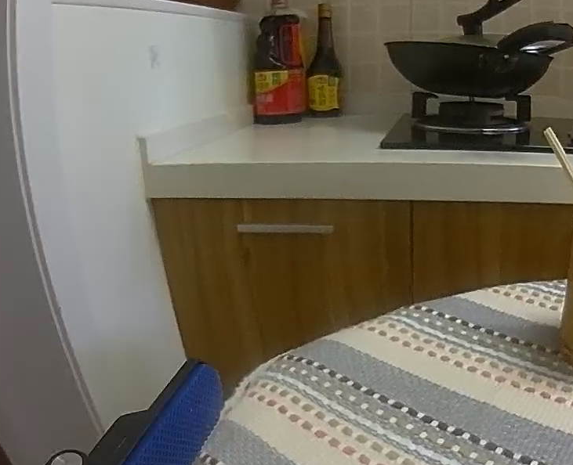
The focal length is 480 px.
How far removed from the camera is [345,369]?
0.385 m

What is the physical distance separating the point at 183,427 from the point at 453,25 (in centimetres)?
115.6

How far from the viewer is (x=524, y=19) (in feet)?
3.189

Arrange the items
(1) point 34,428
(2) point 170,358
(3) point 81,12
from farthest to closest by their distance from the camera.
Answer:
(2) point 170,358, (1) point 34,428, (3) point 81,12

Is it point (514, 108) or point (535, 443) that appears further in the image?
point (514, 108)

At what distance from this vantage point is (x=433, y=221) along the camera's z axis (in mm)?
619

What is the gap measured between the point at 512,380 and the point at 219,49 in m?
0.829

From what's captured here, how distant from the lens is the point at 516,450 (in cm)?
27.1

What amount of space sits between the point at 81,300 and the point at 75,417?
17.0 cm

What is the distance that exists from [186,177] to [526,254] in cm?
49.5

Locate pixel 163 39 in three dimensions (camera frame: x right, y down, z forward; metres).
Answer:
(-0.218, -0.310, 0.738)

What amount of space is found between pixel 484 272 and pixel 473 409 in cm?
34.6

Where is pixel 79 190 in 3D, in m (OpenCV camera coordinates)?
(-0.271, -0.051, 0.582)

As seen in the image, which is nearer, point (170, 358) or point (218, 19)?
point (170, 358)

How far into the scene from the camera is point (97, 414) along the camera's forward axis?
0.591m

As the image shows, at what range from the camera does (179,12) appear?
0.769m

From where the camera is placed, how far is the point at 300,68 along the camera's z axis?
103.9 centimetres

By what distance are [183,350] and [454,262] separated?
1.618 ft

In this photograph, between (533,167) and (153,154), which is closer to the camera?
(533,167)

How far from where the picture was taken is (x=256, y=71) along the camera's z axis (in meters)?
1.044

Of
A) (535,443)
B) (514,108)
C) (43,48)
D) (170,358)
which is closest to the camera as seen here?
(535,443)

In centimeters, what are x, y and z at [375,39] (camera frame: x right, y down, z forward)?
(19.9, -47.4, 110.5)

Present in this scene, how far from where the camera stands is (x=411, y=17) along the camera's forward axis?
3.478 feet
